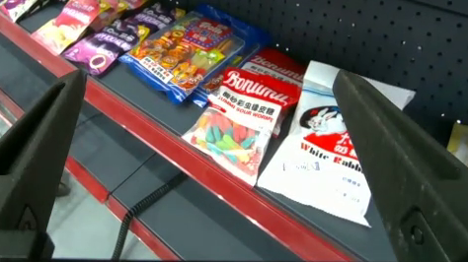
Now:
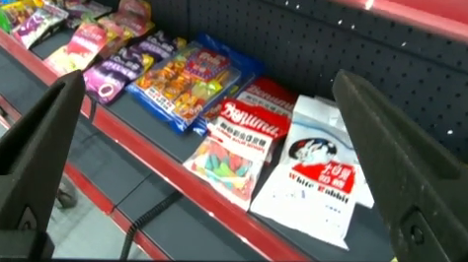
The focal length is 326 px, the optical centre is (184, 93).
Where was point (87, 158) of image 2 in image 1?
[81, 143]
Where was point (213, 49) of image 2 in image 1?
[215, 19]
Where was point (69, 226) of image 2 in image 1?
[62, 215]
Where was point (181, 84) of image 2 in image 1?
[179, 53]
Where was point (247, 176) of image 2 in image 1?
[253, 149]
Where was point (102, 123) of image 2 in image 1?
[94, 98]
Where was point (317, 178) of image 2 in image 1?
[332, 149]
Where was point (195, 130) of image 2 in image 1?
[194, 102]
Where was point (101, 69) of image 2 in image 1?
[93, 41]
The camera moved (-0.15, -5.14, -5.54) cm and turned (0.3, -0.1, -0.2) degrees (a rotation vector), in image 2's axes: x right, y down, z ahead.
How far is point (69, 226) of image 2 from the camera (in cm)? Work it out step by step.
Match in image 1: (62, 215)
Lens distortion: small
With the camera's turn undone = (62, 215) rotated by (-0.3, 0.1, 0.2) degrees = (62, 216)
Shift in y = 216 - 226 = -10 px
Pixels from centre = 216 - 93 = 123 px
Depth = (focal length * move down - pixels from centre * move ahead) / shift = (326 * (-5.14) - 123 * (-5.54)) / (-10) = (-1675.64 - (-681.42)) / (-10) = -994.22 / (-10) = 99.4 cm
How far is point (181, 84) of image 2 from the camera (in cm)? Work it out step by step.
Match in image 1: (179, 53)
Lens distortion: small
With the camera's turn undone = (179, 53) rotated by (-0.3, 0.1, 0.2) degrees = (180, 55)
Shift in y = 55 - 84 = -29 px
Pixels from centre = 55 - 93 = -38 px
Depth = (focal length * move down - pixels from centre * move ahead) / shift = (326 * (-5.14) - (-38) * (-5.54)) / (-29) = (-1675.64 - 210.52) / (-29) = -1886.16 / (-29) = 65.0 cm
